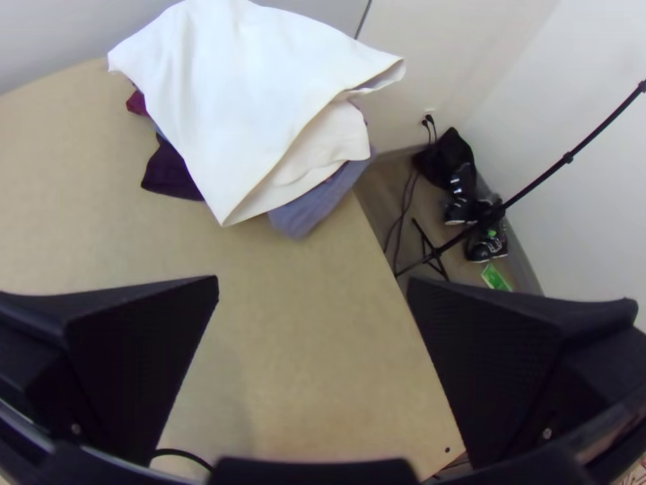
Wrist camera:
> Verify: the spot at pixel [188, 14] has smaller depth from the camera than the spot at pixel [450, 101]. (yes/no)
Yes.
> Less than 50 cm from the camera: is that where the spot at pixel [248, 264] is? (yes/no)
Yes.
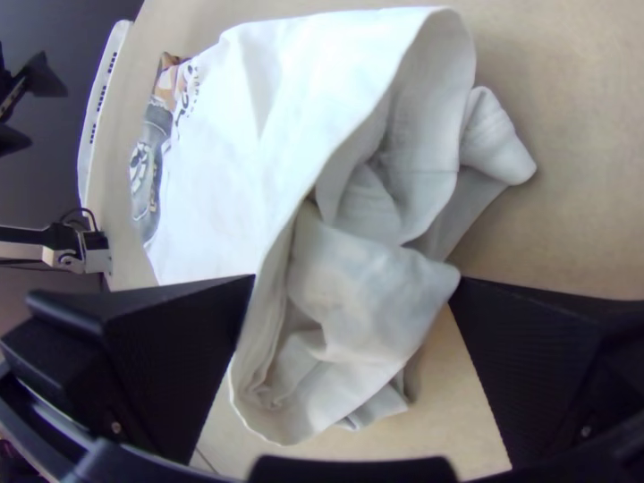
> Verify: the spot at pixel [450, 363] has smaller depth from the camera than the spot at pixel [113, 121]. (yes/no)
Yes.
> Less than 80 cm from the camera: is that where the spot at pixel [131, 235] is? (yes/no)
Yes.
